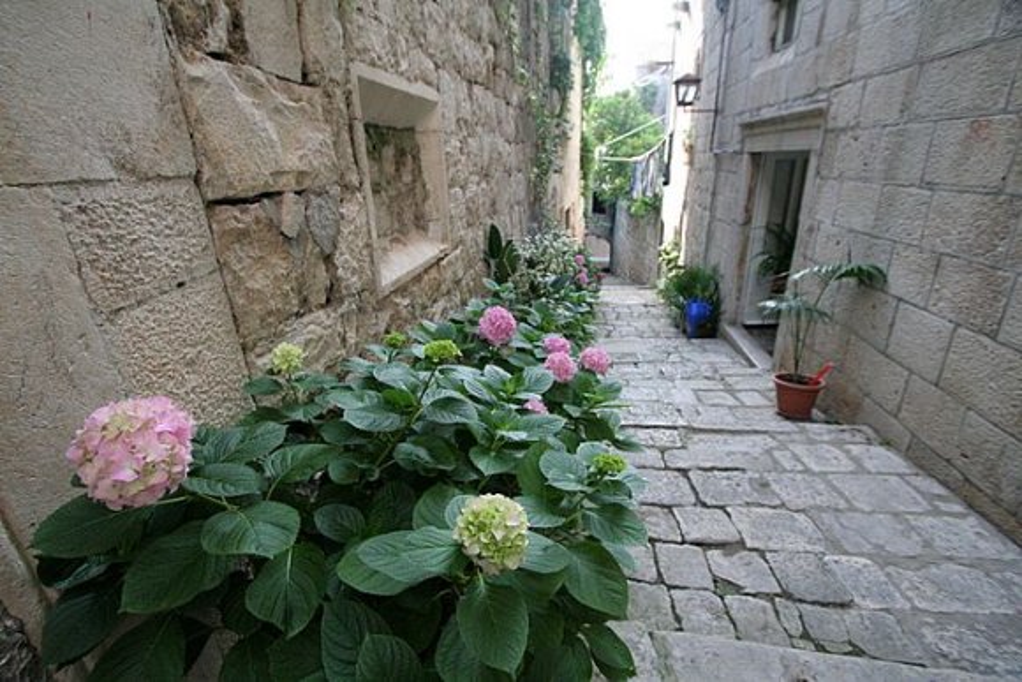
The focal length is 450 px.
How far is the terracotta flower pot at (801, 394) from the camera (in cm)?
269.1
